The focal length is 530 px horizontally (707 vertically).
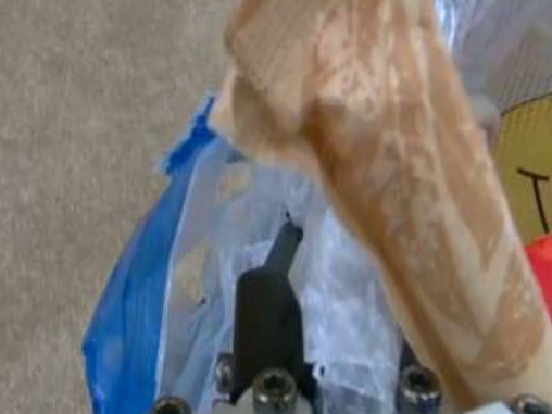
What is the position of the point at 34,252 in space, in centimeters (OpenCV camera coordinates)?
(-23.2, 3.3, 50.0)

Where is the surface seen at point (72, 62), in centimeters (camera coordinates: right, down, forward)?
(-24.1, -12.8, 63.2)

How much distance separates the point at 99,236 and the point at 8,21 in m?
0.250

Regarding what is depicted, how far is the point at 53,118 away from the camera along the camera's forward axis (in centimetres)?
58.3

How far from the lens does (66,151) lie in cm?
56.9

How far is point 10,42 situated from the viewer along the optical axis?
24.14 inches

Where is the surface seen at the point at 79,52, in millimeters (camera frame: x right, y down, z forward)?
(-236, -138, 644)

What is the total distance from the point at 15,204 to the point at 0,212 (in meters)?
0.015

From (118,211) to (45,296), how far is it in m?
0.105

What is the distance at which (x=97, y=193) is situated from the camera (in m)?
0.556

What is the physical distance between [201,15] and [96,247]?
33.0 centimetres

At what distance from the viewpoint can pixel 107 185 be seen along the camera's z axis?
56.6cm

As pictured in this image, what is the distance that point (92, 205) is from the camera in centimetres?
54.8

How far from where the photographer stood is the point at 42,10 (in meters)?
0.656

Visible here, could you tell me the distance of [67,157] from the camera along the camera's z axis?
0.566 meters

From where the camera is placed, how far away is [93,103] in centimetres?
61.2
